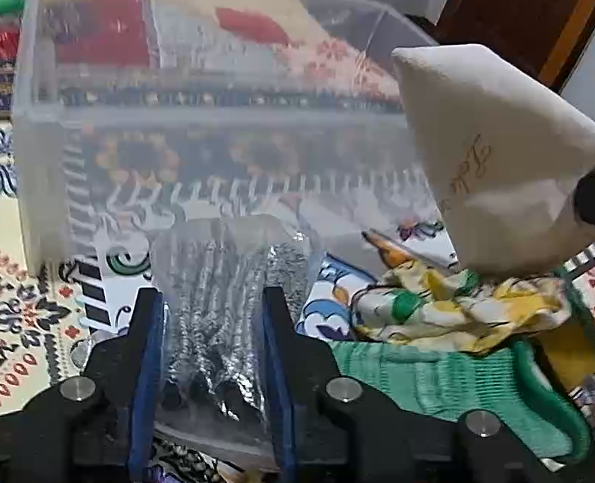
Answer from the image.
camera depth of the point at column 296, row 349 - 9.7 centimeters.
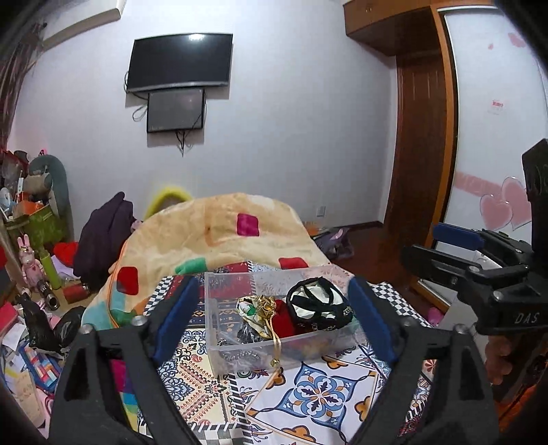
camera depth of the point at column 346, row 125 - 169.2 centimeters.
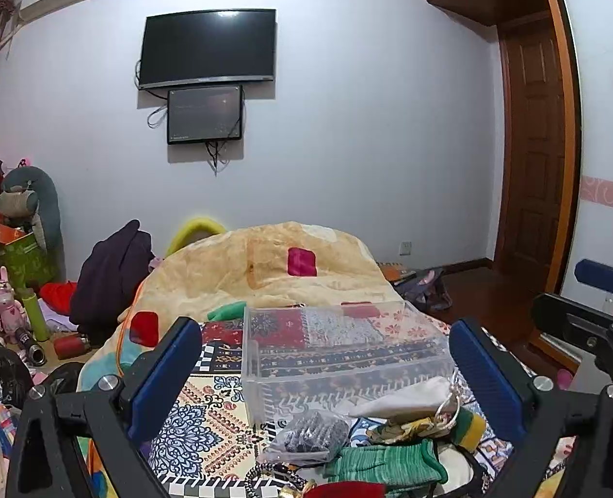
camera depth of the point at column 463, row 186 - 191.4 centimeters.
